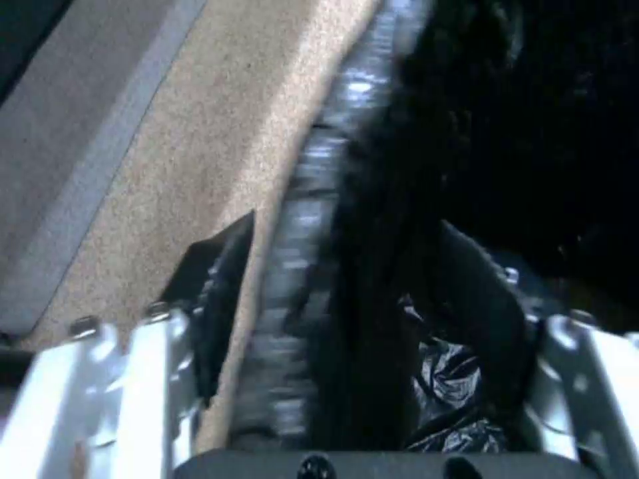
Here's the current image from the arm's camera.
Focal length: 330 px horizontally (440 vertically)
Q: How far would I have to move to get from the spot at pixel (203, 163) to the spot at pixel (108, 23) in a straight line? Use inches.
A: Around 5 inches
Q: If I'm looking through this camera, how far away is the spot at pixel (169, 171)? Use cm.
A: Around 38 centimeters
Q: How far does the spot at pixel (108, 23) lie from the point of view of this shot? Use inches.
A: Around 12 inches
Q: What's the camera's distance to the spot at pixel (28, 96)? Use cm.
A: Around 26 centimeters
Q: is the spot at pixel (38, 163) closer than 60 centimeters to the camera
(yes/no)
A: Yes
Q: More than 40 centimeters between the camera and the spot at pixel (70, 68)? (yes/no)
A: No
